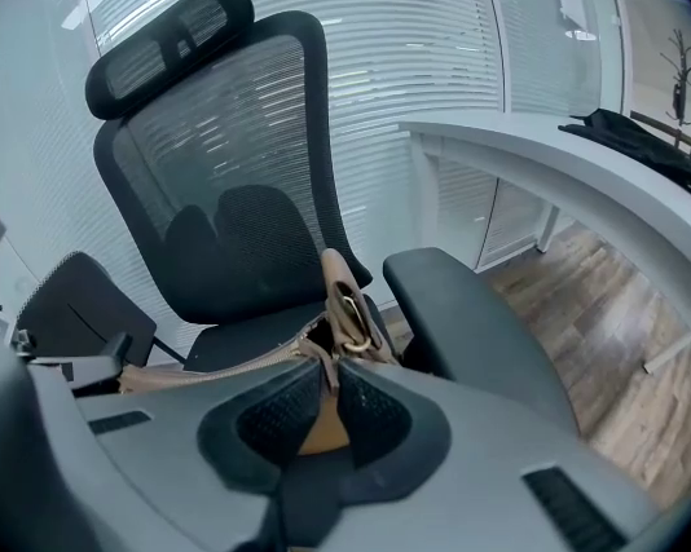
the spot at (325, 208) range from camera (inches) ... 12
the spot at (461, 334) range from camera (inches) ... 6
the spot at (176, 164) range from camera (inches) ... 10
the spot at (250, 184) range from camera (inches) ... 11
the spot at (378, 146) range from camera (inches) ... 18
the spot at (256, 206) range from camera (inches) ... 12
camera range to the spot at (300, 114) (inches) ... 9
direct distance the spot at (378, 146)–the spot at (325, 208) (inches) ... 12
